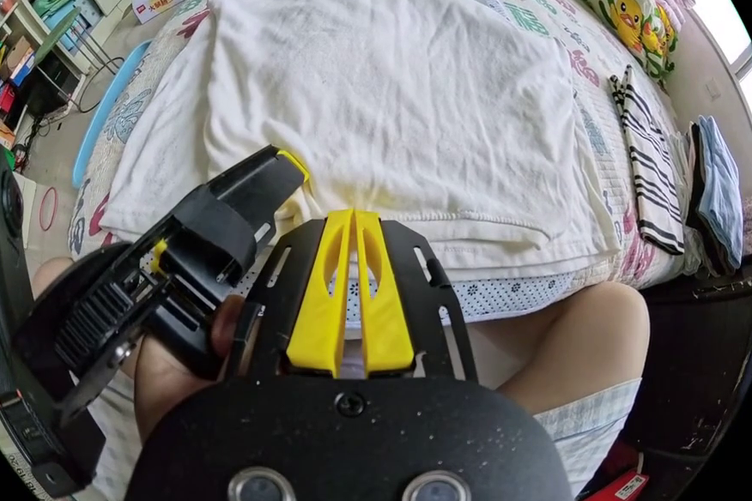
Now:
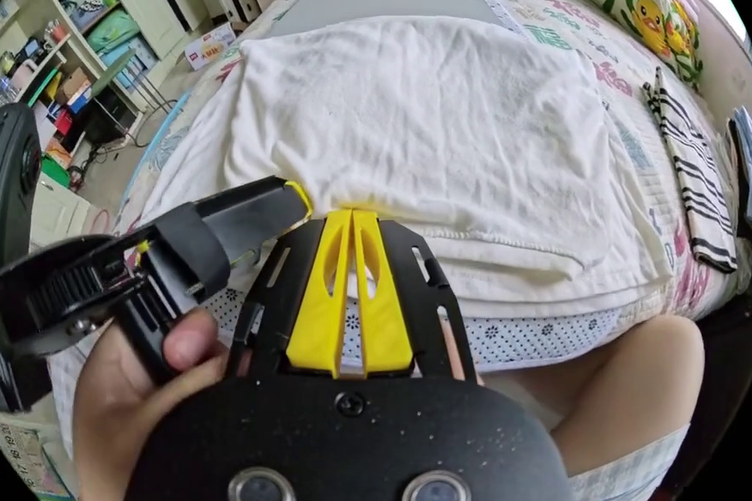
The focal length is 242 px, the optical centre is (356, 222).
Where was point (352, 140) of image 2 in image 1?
[346, 111]
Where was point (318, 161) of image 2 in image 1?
[312, 133]
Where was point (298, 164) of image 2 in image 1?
[291, 138]
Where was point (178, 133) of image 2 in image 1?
[139, 97]
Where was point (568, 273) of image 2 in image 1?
[537, 243]
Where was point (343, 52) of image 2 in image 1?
[333, 15]
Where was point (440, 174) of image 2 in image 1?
[432, 151]
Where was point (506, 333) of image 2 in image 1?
[483, 290]
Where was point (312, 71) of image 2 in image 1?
[300, 32]
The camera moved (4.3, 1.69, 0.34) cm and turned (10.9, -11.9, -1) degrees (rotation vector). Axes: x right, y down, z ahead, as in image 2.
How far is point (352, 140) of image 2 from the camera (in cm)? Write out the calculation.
In image 1: (346, 111)
Lens distortion: small
With the camera's turn undone = (346, 111) rotated by (-10.9, 11.9, 1) degrees = (397, 162)
Shift in x = 397 − 352 = 45 px
Pixels from centre = 397 − 356 = 41 px
Depth = (focal length × move right − pixels from centre × move ahead) ÷ shift = (242 × 4.3 − 41 × 0.34) ÷ 45 = (1040.6 − 13.94) ÷ 45 = 1026.66 ÷ 45 = 22.8 cm
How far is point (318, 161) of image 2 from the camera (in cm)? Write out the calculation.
In image 1: (312, 133)
Lens distortion: small
With the camera's turn undone = (312, 133) rotated by (-10.9, 11.9, 1) degrees = (365, 183)
Shift in x = 365 − 318 = 47 px
Pixels from centre = 365 − 356 = 9 px
Depth = (focal length × move right − pixels from centre × move ahead) ÷ shift = (242 × 4.3 − 9 × 0.34) ÷ 47 = (1040.6 − 3.06) ÷ 47 = 1037.54 ÷ 47 = 22.1 cm
